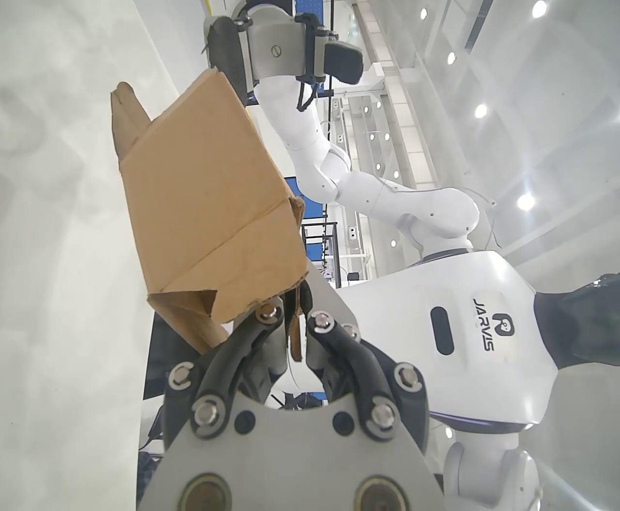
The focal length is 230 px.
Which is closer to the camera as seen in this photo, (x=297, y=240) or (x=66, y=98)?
(x=297, y=240)

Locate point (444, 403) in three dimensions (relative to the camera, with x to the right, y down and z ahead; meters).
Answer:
(0.223, 0.215, 0.332)

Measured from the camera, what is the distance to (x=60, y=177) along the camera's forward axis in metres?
0.22

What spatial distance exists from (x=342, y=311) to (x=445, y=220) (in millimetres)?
465

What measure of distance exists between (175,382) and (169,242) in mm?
60

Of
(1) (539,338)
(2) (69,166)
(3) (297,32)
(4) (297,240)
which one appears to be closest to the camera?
(4) (297,240)

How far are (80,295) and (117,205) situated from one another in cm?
12.6

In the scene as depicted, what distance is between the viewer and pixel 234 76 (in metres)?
0.17

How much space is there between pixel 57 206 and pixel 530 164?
4.94 metres

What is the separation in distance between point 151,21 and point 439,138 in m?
5.21

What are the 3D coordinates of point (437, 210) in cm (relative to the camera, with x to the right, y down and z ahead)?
(28.5, -9.9, 46.1)

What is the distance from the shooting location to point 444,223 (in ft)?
1.49

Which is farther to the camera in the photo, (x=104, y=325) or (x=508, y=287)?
(x=508, y=287)

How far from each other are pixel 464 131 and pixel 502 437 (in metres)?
5.43

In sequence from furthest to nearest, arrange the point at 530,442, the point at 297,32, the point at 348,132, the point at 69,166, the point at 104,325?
the point at 348,132, the point at 530,442, the point at 104,325, the point at 69,166, the point at 297,32

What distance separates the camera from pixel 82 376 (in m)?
0.23

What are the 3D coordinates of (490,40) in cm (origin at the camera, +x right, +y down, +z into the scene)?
(315.6, -356.0, 332.8)

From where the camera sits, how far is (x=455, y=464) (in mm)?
348

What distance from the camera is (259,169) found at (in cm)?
9.5

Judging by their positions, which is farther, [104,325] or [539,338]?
[539,338]

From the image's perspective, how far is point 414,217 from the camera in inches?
19.90

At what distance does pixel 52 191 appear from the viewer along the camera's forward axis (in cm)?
21.2

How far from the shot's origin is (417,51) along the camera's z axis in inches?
188.73
